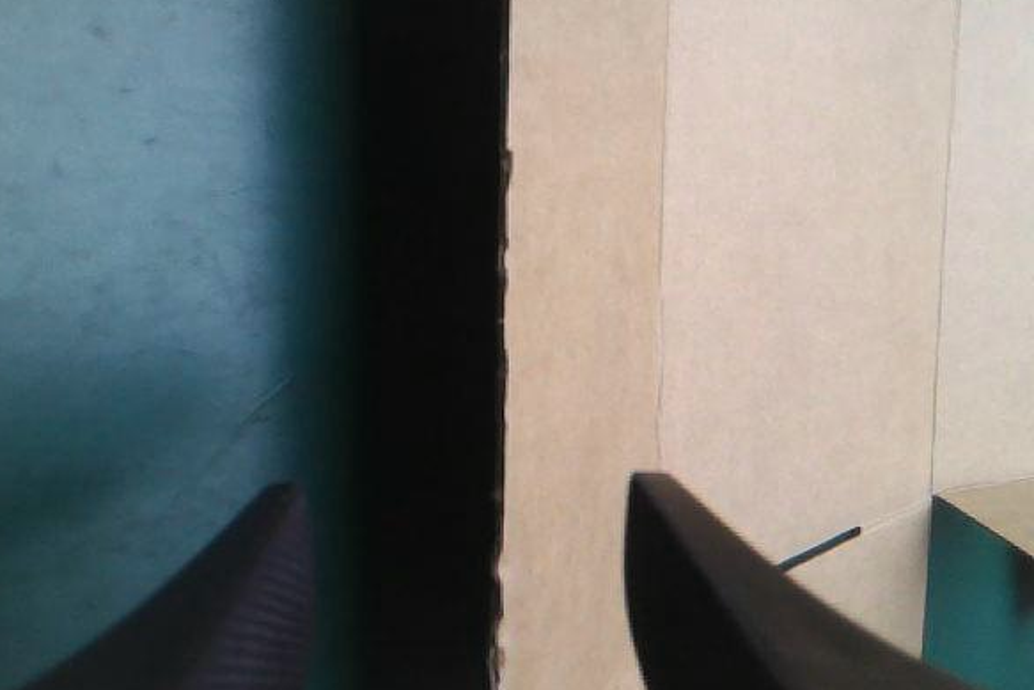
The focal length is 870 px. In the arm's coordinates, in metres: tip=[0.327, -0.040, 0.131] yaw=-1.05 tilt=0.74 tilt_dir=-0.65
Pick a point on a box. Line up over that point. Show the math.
Box: pixel (978, 593)
Where the gripper would land: (240, 453)
Error right in the picture: about 0.306 m
Error up in the picture: about -0.112 m
Picture right, in the arm's axes = (cos(yaw), sin(yaw)) = (cos(-1.05), sin(-1.05)) = (0.498, -0.867)
Picture up, in the arm's axes = (-sin(yaw), cos(yaw)) = (0.867, 0.498)
Move = error right * picture right + error up * picture up = 0.306 * (0.498, -0.867) + (-0.112) * (0.867, 0.498) = (0.055, -0.321) m
Goal = tip + move = (0.327, -0.040) + (0.055, -0.321) = (0.382, -0.361) m
Length of the move = sqrt(0.055^2 + (-0.321)^2) = 0.326 m
Already lined up (within 0.02 m)? 0.326 >= 0.02, so no
